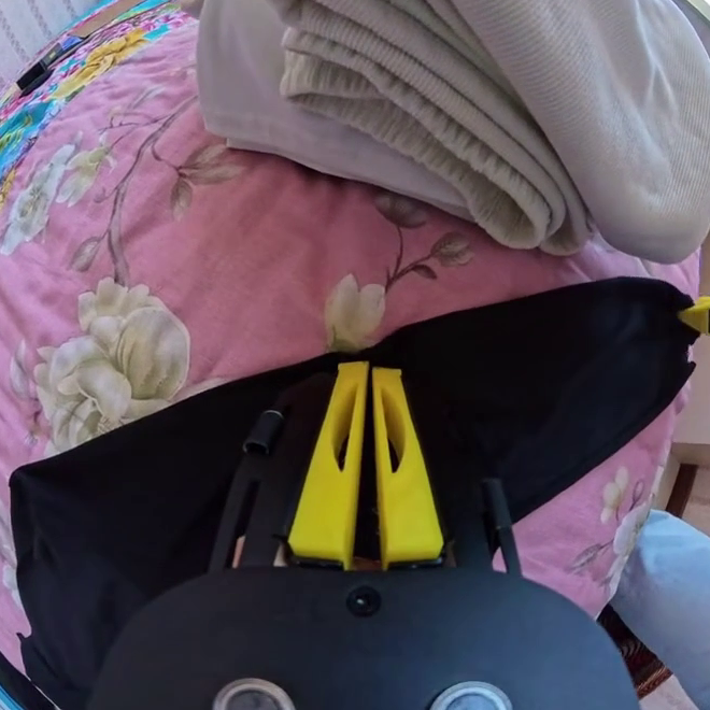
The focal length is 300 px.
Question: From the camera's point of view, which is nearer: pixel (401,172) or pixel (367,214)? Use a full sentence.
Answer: Of pixel (401,172) and pixel (367,214), the lower depth value goes to pixel (401,172).

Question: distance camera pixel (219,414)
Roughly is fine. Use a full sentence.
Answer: In camera coordinates, pixel (219,414) has a depth of 6 inches.

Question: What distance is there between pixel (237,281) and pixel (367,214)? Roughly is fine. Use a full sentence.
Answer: The Euclidean distance from pixel (237,281) to pixel (367,214) measures 3 inches.

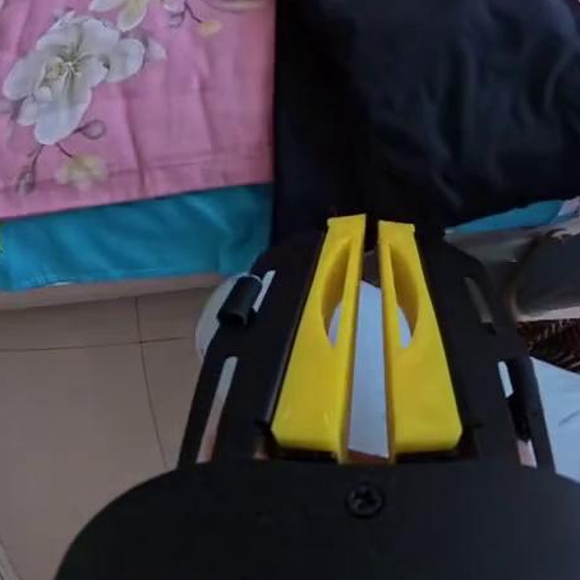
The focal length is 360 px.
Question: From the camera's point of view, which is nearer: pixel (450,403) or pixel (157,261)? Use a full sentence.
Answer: Of pixel (450,403) and pixel (157,261), the lower depth value goes to pixel (450,403).

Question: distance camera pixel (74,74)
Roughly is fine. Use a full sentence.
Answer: In camera coordinates, pixel (74,74) has a depth of 9 inches.

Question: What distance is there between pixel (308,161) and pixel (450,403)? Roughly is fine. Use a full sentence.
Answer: The Euclidean distance from pixel (308,161) to pixel (450,403) measures 9 inches.

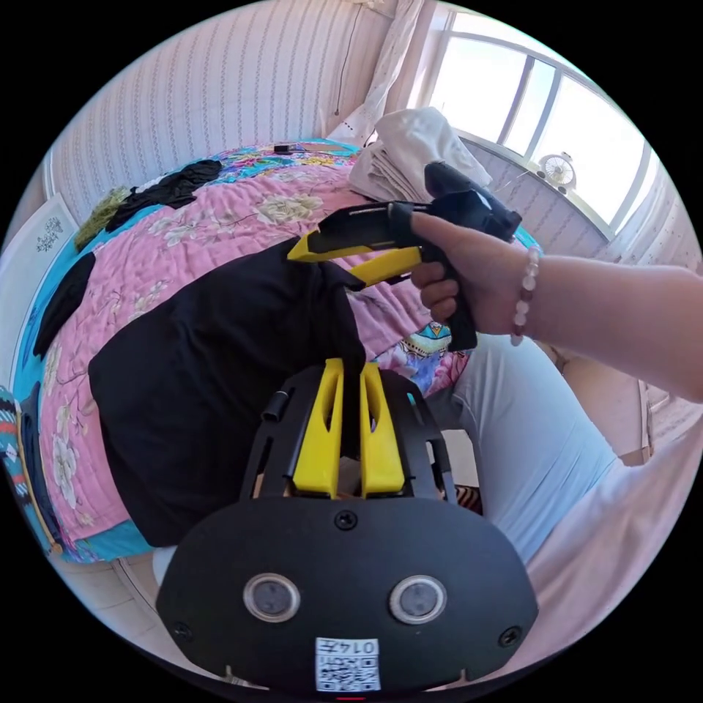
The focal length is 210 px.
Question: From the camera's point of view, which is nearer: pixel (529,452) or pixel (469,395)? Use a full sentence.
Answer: Of pixel (529,452) and pixel (469,395), the lower depth value goes to pixel (529,452).

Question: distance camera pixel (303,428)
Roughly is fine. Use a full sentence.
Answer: In camera coordinates, pixel (303,428) has a depth of 3 inches.

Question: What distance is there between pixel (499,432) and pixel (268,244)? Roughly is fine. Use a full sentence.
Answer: The Euclidean distance from pixel (499,432) to pixel (268,244) measures 20 inches.

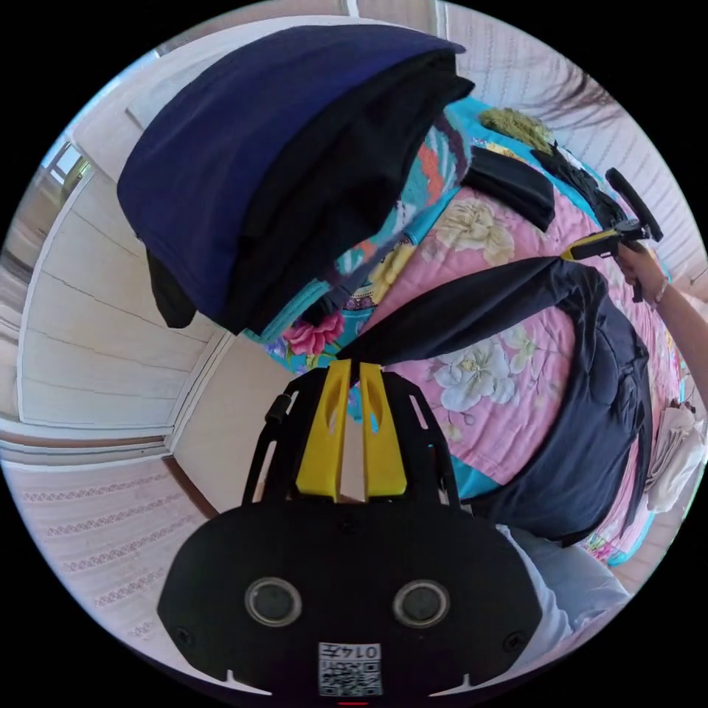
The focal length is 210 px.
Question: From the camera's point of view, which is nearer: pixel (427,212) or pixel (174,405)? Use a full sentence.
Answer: Of pixel (427,212) and pixel (174,405), the lower depth value goes to pixel (427,212).

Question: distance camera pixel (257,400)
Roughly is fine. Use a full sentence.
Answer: In camera coordinates, pixel (257,400) has a depth of 41 inches.

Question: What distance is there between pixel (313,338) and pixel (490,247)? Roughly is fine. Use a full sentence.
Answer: The Euclidean distance from pixel (313,338) to pixel (490,247) measures 17 inches.

